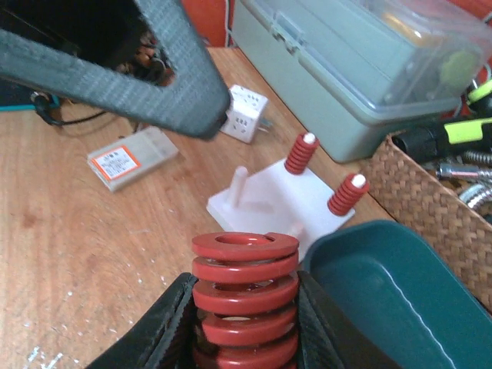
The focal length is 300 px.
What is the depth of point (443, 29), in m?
0.343
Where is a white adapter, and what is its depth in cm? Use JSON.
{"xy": [245, 113], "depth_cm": 41.2}
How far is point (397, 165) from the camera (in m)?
0.392
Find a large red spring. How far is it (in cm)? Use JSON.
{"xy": [245, 265], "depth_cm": 7.4}
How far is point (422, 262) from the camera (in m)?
0.321
